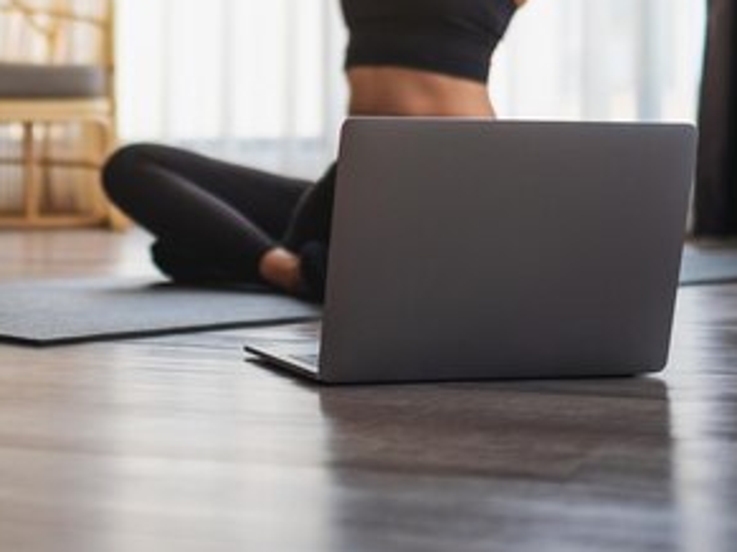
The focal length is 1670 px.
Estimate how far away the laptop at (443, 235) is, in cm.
138.5
